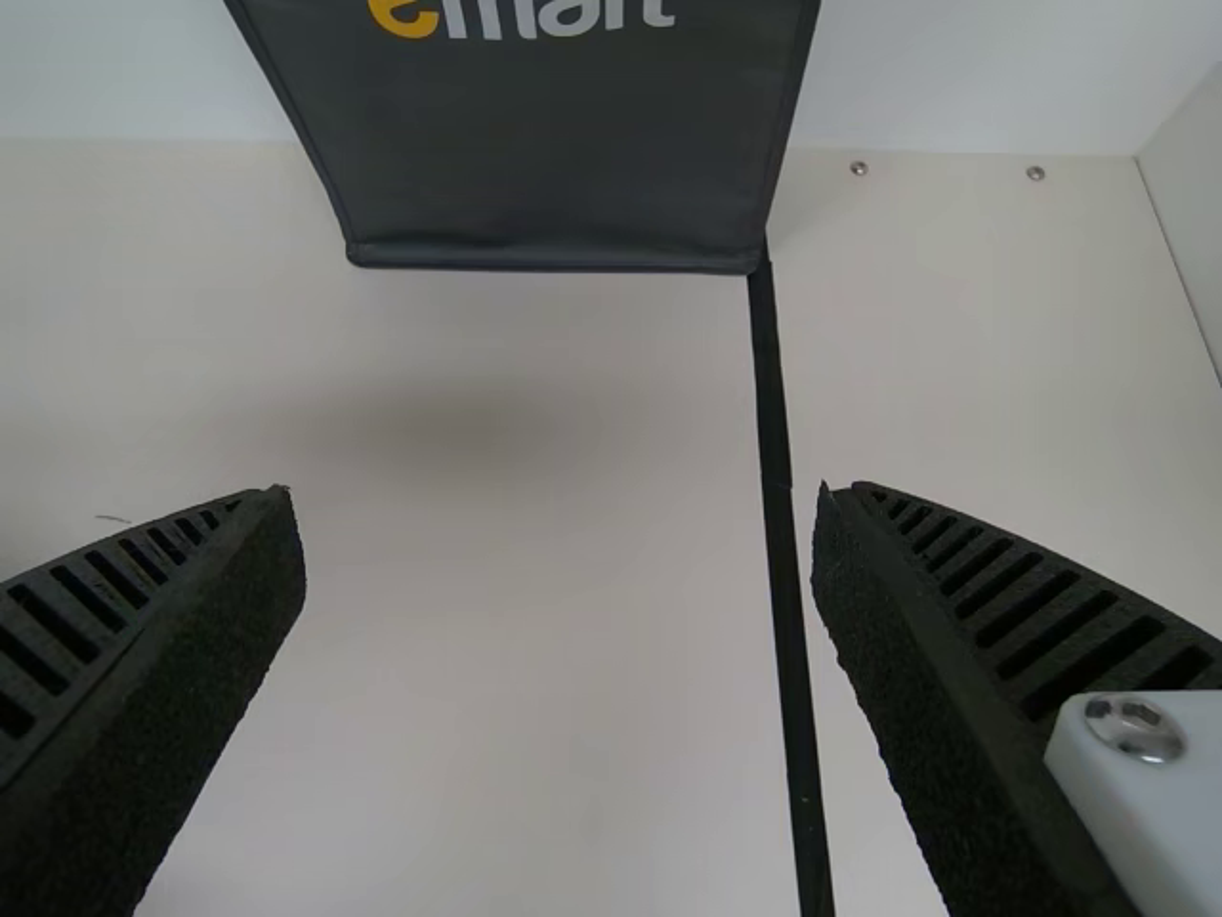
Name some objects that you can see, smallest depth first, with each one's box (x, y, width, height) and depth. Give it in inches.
black strap: [748, 248, 86, 669]; 15.0 in
black emart fabric bag: [227, 0, 592, 273]; 17.0 in

